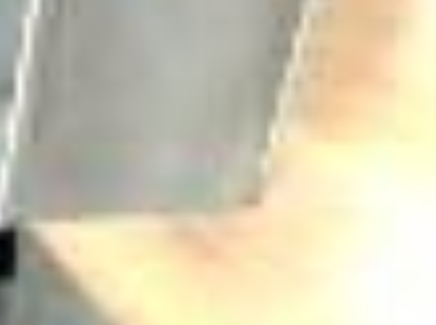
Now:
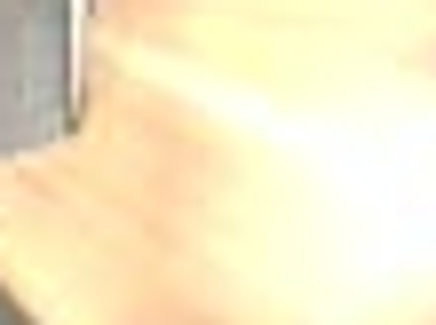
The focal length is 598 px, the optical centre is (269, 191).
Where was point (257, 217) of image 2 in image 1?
[409, 275]
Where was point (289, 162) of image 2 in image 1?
out of view
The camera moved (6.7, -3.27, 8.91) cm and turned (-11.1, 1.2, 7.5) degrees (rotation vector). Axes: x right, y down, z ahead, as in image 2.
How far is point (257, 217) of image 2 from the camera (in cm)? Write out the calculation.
Match in image 1: (409, 275)
Lens distortion: small
Without the rotation = (409, 275) rotated by (11.1, -1.2, -7.5) degrees = (397, 141)
Disparity in x = 397 - 257 = 140 px
Pixels from centre = 397 - 269 = 128 px
Depth = (focal length * move right - pixels from centre * move ahead) / disparity = (598 * 6.7 - 128 * 8.91) / 140 = (4006.6 - 1140.48) / 140 = 2866.12 / 140 = 20.5 cm
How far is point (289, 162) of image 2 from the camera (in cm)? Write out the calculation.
Match in image 1: out of view, so can't triangulate
Estimated depth ~ 18.2 cm
